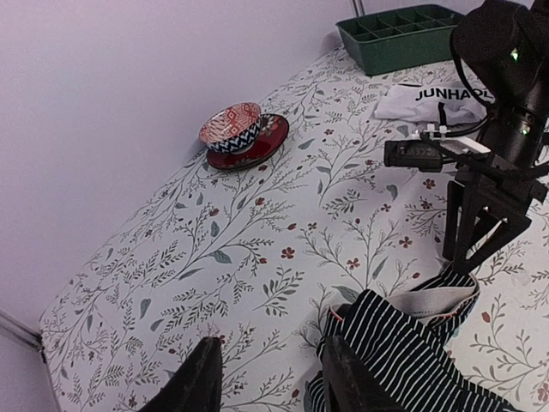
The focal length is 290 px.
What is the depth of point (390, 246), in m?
0.297
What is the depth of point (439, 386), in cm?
16.6
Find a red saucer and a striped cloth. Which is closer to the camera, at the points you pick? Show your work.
Red saucer: pixel (275, 126), depth ≈ 52.2 cm
Striped cloth: pixel (399, 335), depth ≈ 19.1 cm
Depths: 19.1 < 52.2
Closer: striped cloth
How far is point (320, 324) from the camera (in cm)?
26.8
